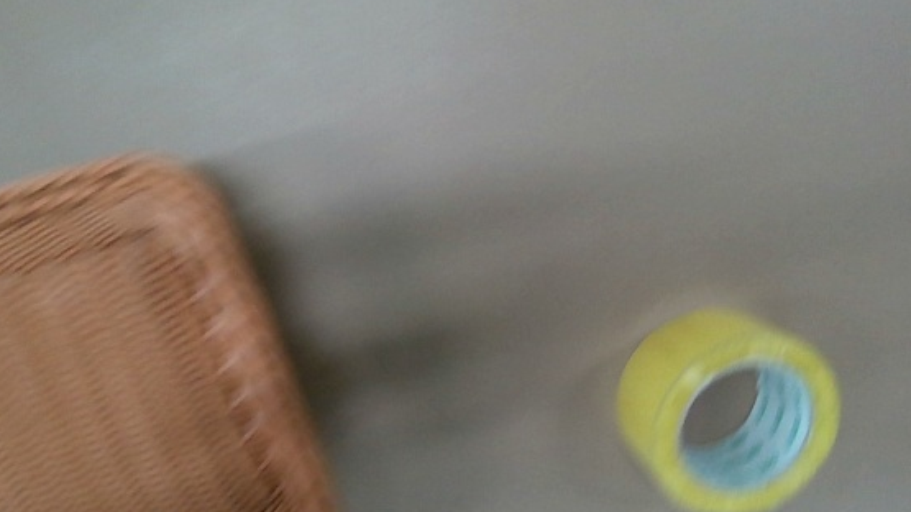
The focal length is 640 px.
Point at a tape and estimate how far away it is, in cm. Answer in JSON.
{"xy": [741, 476], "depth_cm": 37.0}
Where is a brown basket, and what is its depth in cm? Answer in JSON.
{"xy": [92, 388], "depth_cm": 33.6}
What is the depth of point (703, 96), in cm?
34.1
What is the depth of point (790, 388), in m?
0.360
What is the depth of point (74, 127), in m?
0.310
